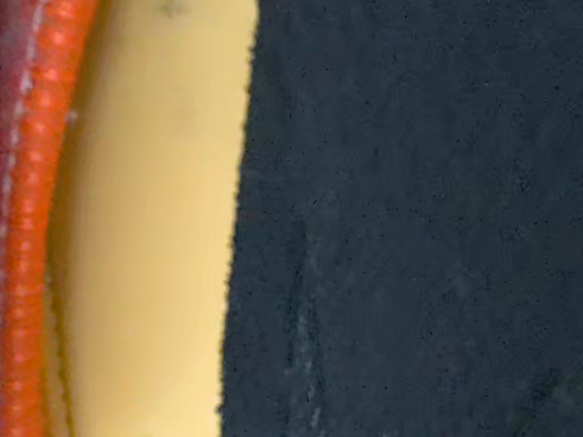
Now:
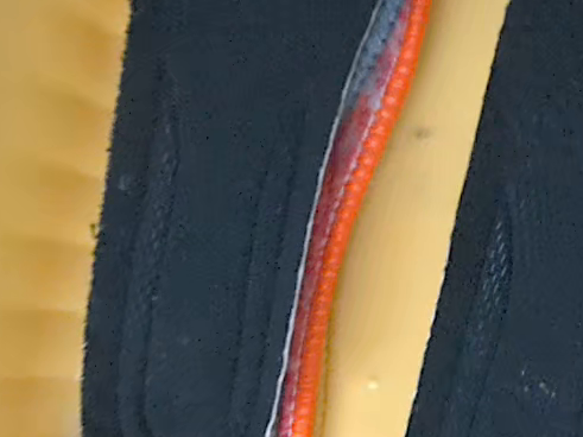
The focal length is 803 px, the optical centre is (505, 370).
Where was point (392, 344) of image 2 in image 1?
[173, 389]
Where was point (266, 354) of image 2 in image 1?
out of view
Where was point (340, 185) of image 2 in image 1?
[11, 124]
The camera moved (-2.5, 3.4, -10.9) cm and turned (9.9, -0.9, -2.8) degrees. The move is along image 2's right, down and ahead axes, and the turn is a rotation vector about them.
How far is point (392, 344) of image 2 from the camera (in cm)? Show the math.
Match in image 1: (173, 389)
Lens distortion: small
With the camera's turn undone = (173, 389) rotated by (-9.9, 0.9, 2.8) degrees = (178, 513)
Shift in x = 178 − 392 = -214 px
Pixels from centre = 178 − 505 = -327 px
Depth = (focal length × move right − pixels from centre × move ahead) ÷ shift = (803 × (-2.5) − (-327) × (-10.9)) ÷ (-214) = (-2007.5 − 3564.3) ÷ (-214) = -5571.8 ÷ (-214) = 26.0 cm
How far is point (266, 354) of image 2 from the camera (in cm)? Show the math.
Match in image 1: out of view, so can't triangulate
Estimated depth ≈ 23.1 cm
